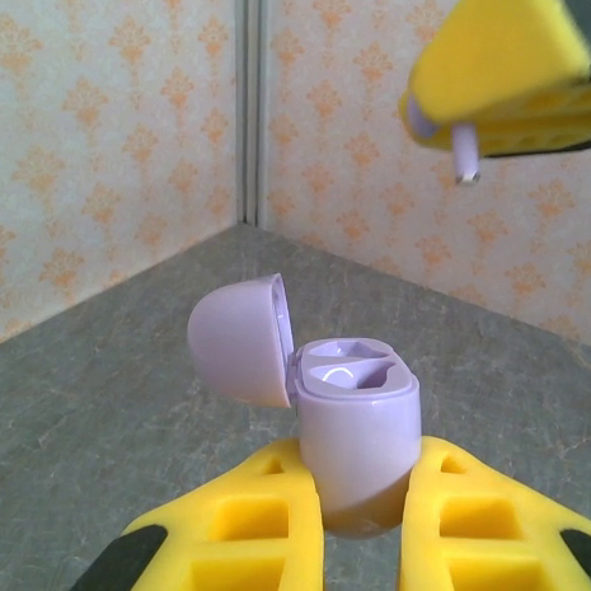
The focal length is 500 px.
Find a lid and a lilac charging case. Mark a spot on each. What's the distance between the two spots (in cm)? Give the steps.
Lid: at (240, 336), depth ~ 7.6 cm
Lilac charging case: at (353, 393), depth ~ 7.5 cm
Gap across the image ~ 1.9 cm
Depth gap = 7.6 - 7.5 = 0.1 cm
Straight-line distance = sqrt(gap across the image**2 + depth gap**2) = sqrt(1.9**2 + 0.1**2) = 1.9 cm
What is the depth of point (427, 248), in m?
0.775
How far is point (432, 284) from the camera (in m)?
0.795
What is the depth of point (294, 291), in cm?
68.8
